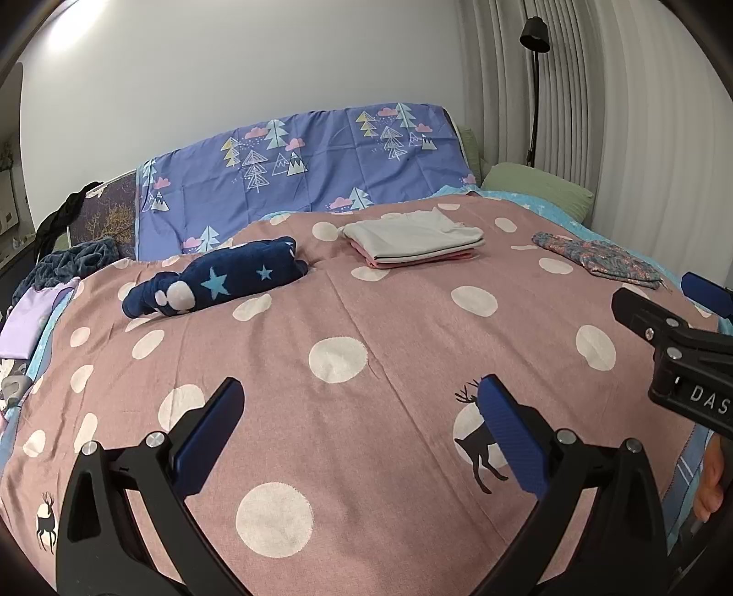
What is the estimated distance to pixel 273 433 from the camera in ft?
0.846

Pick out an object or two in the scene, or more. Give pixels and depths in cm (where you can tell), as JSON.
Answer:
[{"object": "pink bedspread", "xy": [393, 330], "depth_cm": 36.7}, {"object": "light purple cloth", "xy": [27, 321]}]

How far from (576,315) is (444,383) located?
23.6 cm

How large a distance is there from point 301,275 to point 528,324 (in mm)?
391

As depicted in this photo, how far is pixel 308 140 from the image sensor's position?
101.0 cm

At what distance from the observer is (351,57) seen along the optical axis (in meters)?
1.007

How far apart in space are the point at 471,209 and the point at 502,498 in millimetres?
804

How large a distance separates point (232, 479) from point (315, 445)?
94 mm

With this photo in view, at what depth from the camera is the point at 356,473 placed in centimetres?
21.8

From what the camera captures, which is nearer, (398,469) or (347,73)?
(398,469)

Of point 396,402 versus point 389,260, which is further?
point 389,260

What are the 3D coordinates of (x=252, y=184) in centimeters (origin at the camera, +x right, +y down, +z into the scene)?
(-42.3, -43.4, 97.4)

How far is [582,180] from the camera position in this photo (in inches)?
33.10

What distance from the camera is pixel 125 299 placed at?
43.0 cm

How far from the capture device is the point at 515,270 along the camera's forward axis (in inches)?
17.69

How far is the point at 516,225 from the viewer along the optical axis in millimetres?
744

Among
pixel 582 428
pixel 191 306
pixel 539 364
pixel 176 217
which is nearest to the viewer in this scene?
pixel 582 428

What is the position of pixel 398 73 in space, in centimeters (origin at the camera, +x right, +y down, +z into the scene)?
(18.7, -115.3, 111.3)
